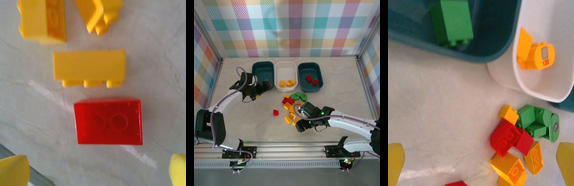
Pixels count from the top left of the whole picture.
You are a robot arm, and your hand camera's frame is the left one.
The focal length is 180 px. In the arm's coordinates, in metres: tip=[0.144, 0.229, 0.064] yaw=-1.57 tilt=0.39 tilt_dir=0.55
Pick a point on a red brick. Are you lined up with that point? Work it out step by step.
Red brick: at (109, 122)
Going straight down, the gripper lands at: (108, 140)
Offset right in the image ≈ 0.000 m
Offset up in the image ≈ 0.013 m
Image right, in the arm's axes = (cos(yaw), sin(yaw)) = (cos(-1.57), sin(-1.57)) = (0.001, -1.000)
Image up, in the arm's axes = (-sin(yaw), cos(yaw)) = (1.000, 0.001)
Move = offset right × image right + offset up × image up = 0.000 × (0.001, -1.000) + 0.013 × (1.000, 0.001) = (0.013, 0.000) m
Target = tip + move = (0.144, 0.229) + (0.013, 0.000) = (0.157, 0.229) m
Length of the move = √(0.013² + 0.000²) = 0.013 m
Lined up (within 0.02 m)? 0.013 < 0.02, so yes
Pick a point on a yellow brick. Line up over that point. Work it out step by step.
Yellow brick: at (89, 67)
Going straight down, the gripper lands at: (108, 140)
Offset right in the image ≈ -0.011 m
Offset up in the image ≈ 0.052 m
Image right, in the arm's axes = (cos(yaw), sin(yaw)) = (cos(-1.57), sin(-1.57)) = (0.001, -1.000)
Image up, in the arm's axes = (-sin(yaw), cos(yaw)) = (1.000, 0.001)
Move = offset right × image right + offset up × image up = -0.011 × (0.001, -1.000) + 0.052 × (1.000, 0.001) = (0.052, 0.011) m
Target = tip + move = (0.144, 0.229) + (0.052, 0.011) = (0.196, 0.240) m
Length of the move = √(0.052² + 0.011²) = 0.053 m
Lined up before moving (within 0.02 m)? 0.053 ≥ 0.02, so no
